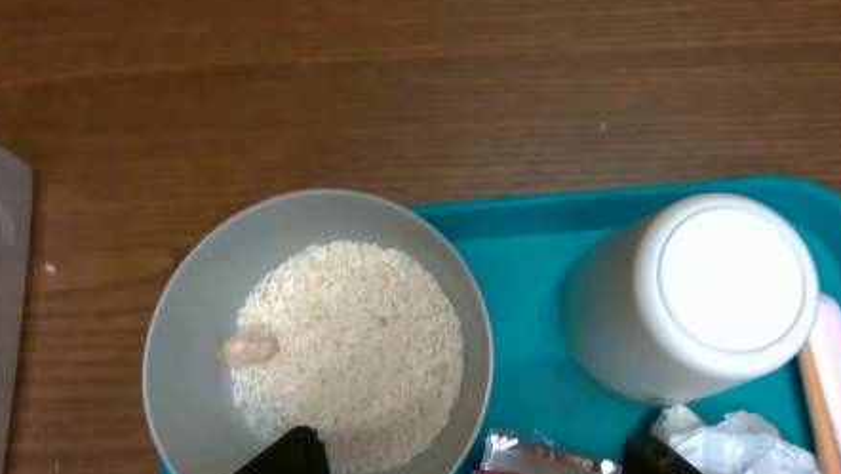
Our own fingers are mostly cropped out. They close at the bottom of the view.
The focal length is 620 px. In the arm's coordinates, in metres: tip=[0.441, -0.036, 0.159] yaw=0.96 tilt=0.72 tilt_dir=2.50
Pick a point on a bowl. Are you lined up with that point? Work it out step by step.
Bowl: at (204, 438)
Where the gripper would land if lowered vertically: (463, 429)
Gap right in the picture ≈ -0.094 m
Gap up in the picture ≈ -0.005 m
Picture right, in the arm's axes = (cos(yaw), sin(yaw)) = (cos(0.96), sin(0.96)) = (0.574, 0.819)
Picture up, in the arm's axes = (-sin(yaw), cos(yaw)) = (-0.819, 0.574)
Move = gap right × picture right + gap up × picture up = -0.094 × (0.574, 0.819) + (-0.005) × (-0.819, 0.574) = (-0.050, -0.080) m
New position = tip + move = (0.441, -0.036) + (-0.050, -0.080) = (0.391, -0.116) m
Length of the move = √((-0.050)² + (-0.080)²) = 0.094 m
Lined up (within 0.02 m)? 0.094 ≥ 0.02, so no
